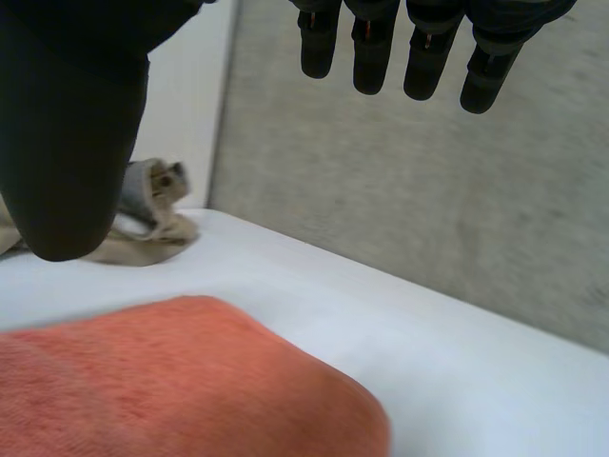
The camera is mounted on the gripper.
Which one is more distant from the lens: point [189, 144] or point [186, 257]? -> point [189, 144]
If you stretched a string from point [186, 257] straight to point [325, 314], how long would it be? [centimetres] Leave out the unit. -> 22.3
Given 60 cm, is point [422, 425] nearer the camera than that? -> yep
Range to point [325, 314]? [centimetres] Leave out the unit. -> 44.0
In this image, is point [570, 73] over 90 cm away from the camera? -> nope
Give me the range from the camera to point [587, 228]. [centimetres] Leave out the unit. -> 50.4
Point [572, 337] is how far from the camera? [centimetres] Leave out the unit. -> 52.1
